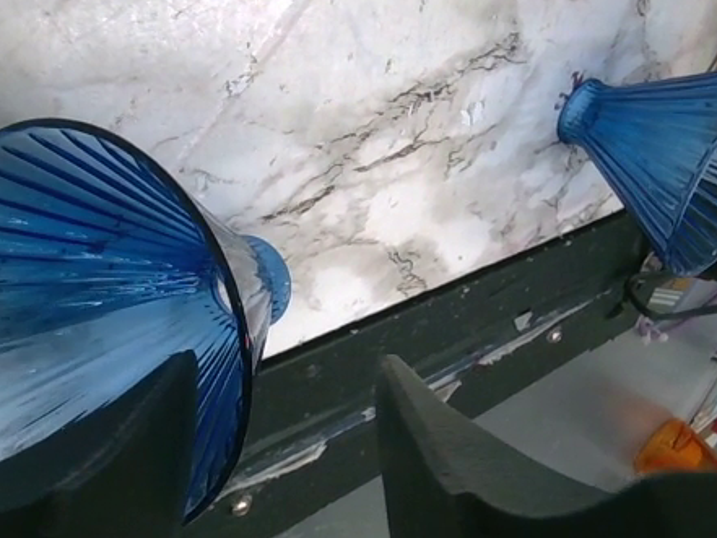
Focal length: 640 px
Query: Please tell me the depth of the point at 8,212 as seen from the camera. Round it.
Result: The depth is 15 centimeters.
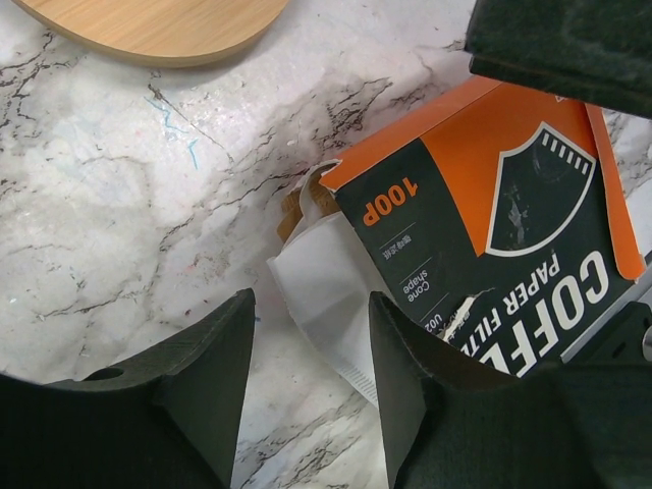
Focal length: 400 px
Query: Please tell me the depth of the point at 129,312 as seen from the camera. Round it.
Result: The depth is 16 centimeters.
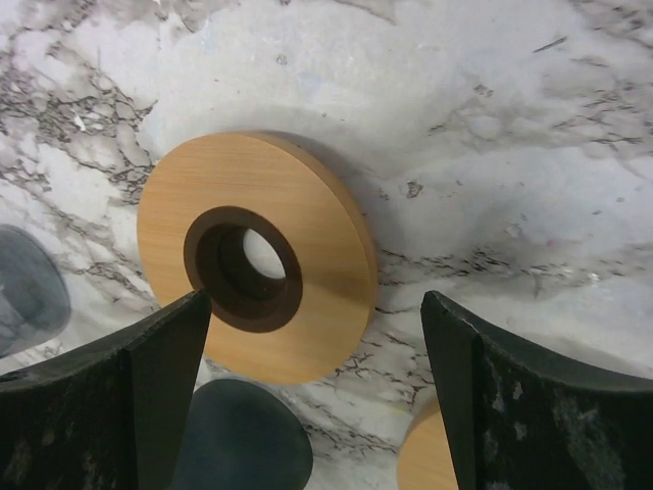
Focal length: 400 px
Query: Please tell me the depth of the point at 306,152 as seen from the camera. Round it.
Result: The depth is 16 centimeters.
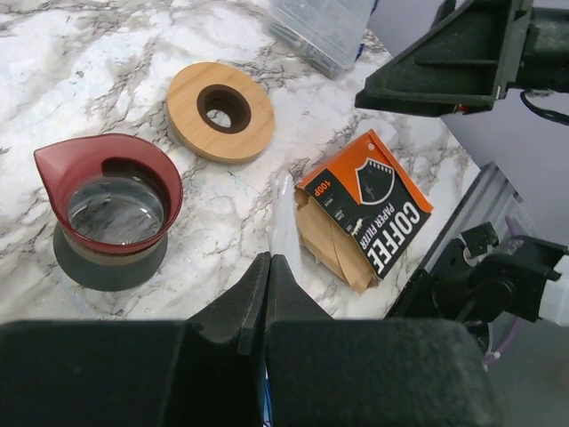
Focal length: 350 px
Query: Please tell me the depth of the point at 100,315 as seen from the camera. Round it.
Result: The depth is 29 centimeters.
